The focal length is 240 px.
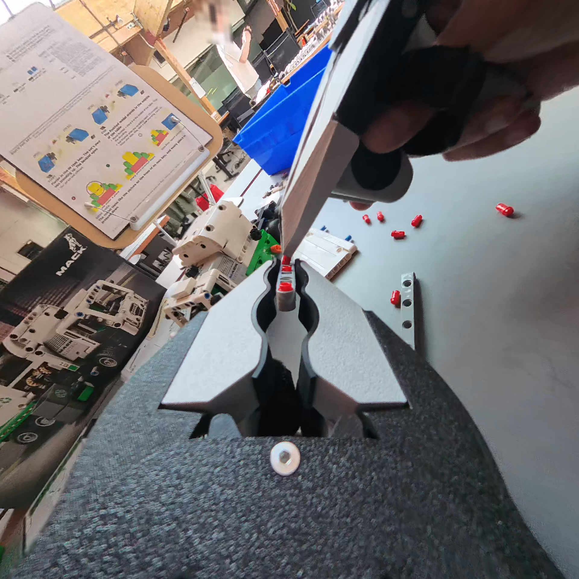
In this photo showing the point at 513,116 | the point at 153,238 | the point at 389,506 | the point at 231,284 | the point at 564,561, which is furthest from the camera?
the point at 153,238

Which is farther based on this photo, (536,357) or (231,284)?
(231,284)

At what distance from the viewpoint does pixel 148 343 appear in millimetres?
403

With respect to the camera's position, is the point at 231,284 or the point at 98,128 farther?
the point at 98,128

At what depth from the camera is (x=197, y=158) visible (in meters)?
0.474

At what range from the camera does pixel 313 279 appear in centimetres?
11.5

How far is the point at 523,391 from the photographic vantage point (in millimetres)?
109

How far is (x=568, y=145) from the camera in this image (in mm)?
163

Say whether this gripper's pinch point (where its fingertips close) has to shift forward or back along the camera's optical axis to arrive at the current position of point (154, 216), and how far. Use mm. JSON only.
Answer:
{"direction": "forward", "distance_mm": 313}

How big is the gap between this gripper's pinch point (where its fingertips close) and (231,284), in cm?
9.5

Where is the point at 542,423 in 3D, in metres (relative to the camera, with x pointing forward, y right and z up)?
(0.100, 0.104, -0.055)

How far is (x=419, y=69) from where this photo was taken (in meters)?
0.093

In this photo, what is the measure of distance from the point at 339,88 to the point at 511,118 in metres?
0.083

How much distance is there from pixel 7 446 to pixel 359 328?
0.501 m

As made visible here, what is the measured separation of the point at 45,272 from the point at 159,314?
162mm

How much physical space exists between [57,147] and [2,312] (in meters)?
0.324

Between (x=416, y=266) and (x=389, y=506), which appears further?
(x=416, y=266)

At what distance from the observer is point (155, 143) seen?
480 millimetres

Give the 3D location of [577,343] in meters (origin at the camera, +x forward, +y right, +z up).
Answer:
(0.107, 0.127, -0.024)

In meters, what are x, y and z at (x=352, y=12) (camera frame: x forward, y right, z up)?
(0.107, 0.028, 0.122)

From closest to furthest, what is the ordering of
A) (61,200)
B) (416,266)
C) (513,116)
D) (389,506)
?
(389,506) → (513,116) → (416,266) → (61,200)

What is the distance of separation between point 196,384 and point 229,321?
0.090 feet

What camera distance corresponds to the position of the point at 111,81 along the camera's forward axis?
477 mm

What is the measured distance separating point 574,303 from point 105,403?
1.738 ft

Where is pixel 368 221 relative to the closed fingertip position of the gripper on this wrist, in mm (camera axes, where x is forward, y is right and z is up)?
(89, 79, 54)

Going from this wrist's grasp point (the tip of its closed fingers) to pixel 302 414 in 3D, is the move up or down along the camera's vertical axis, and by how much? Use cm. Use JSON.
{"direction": "down", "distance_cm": 8.3}

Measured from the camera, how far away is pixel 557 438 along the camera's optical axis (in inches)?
3.76
